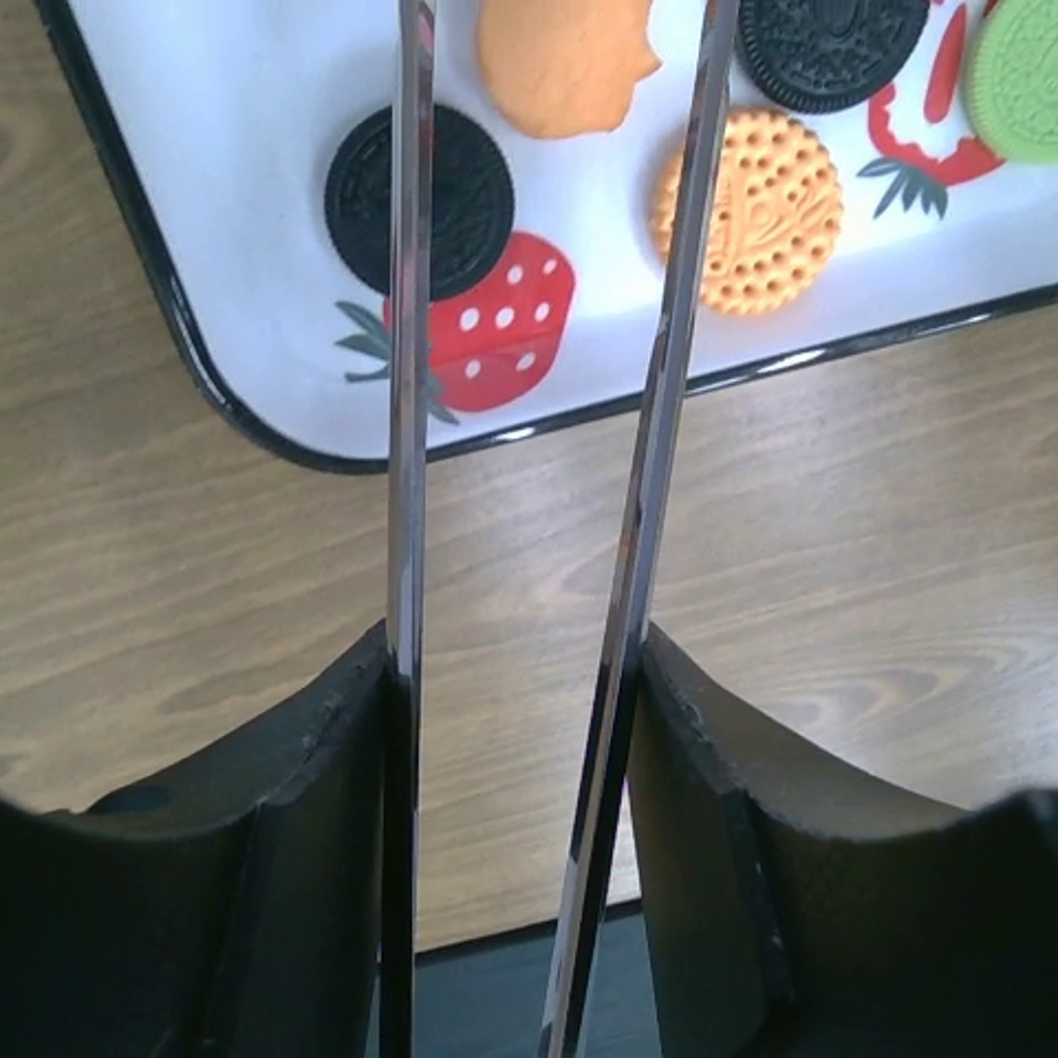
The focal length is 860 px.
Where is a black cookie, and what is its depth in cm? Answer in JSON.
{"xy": [474, 197], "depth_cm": 20.6}
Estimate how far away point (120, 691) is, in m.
0.273
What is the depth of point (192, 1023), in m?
0.062
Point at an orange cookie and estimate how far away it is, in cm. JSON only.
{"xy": [567, 65], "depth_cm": 19.3}
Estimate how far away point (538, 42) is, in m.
0.190
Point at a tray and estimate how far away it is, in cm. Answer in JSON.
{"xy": [219, 109], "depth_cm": 20.4}
